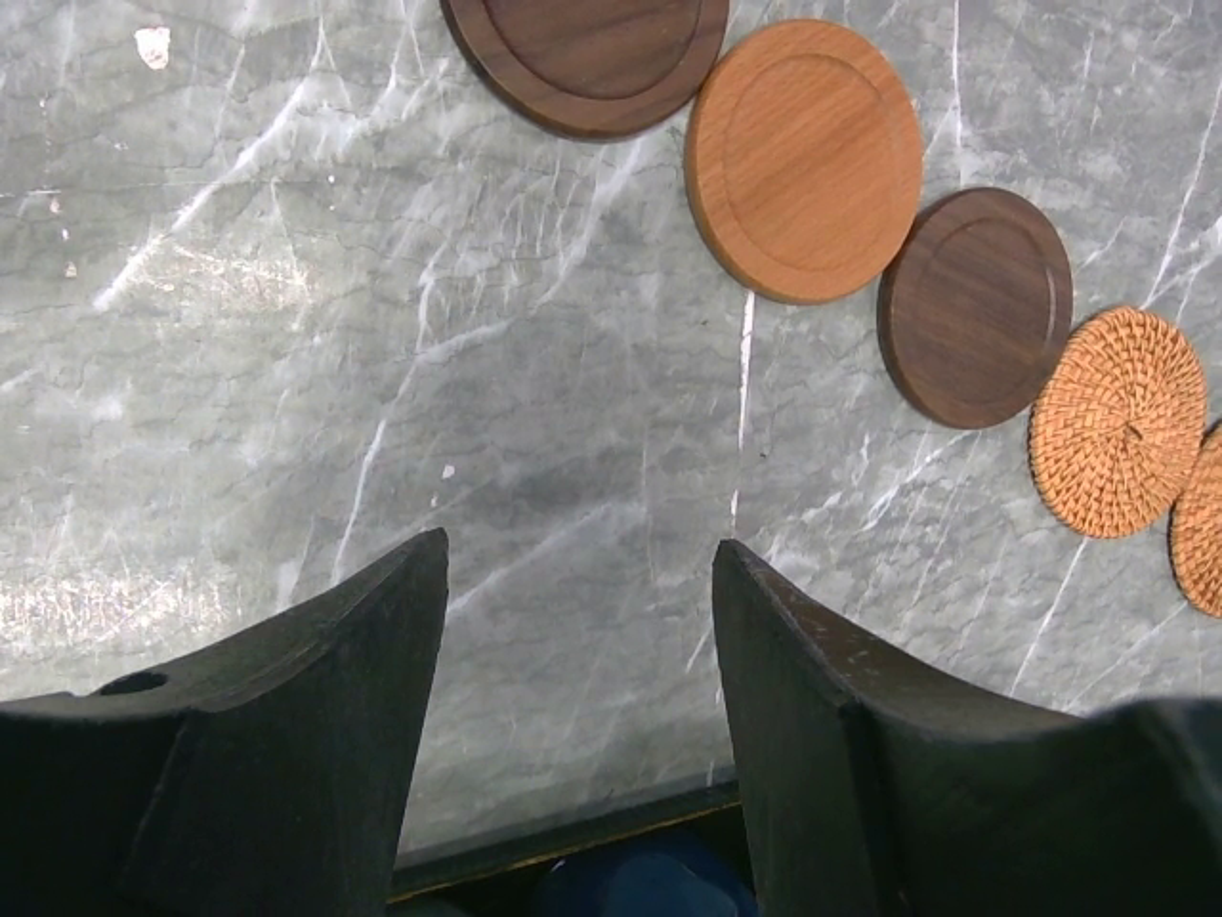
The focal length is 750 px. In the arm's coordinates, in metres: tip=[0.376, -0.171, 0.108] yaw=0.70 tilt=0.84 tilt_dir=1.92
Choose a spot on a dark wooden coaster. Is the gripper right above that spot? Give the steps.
Dark wooden coaster: at (978, 287)
Going straight down, the gripper lands at: (485, 487)
Gap right in the picture ~ 0.183 m
Gap up in the picture ~ 0.070 m
Picture right, in the arm's axes = (cos(yaw), sin(yaw)) = (cos(0.70), sin(0.70)) = (0.765, 0.644)
Picture up, in the arm's axes = (-sin(yaw), cos(yaw)) = (-0.644, 0.765)
Move = gap right * picture right + gap up * picture up = 0.183 * (0.765, 0.644) + 0.070 * (-0.644, 0.765) = (0.095, 0.171) m
Goal = tip + move = (0.376, -0.171) + (0.095, 0.171) = (0.471, 0.000) m
Length of the move = sqrt(0.095**2 + 0.171**2) = 0.196 m
Lined up (within 0.02 m)? 0.196 >= 0.02, so no
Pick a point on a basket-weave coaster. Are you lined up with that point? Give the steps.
Basket-weave coaster: at (1117, 419)
Going straight down, the gripper lands at: (485, 487)
Gap right in the picture ~ 0.267 m
Gap up in the picture ~ 0.020 m
Picture right, in the arm's axes = (cos(yaw), sin(yaw)) = (cos(0.70), sin(0.70)) = (0.765, 0.644)
Picture up, in the arm's axes = (-sin(yaw), cos(yaw)) = (-0.644, 0.765)
Move = gap right * picture right + gap up * picture up = 0.267 * (0.765, 0.644) + 0.020 * (-0.644, 0.765) = (0.191, 0.187) m
Goal = tip + move = (0.376, -0.171) + (0.191, 0.187) = (0.567, 0.016) m
Length of the move = sqrt(0.191**2 + 0.187**2) = 0.267 m
Lined up (within 0.02 m)? 0.267 >= 0.02, so no
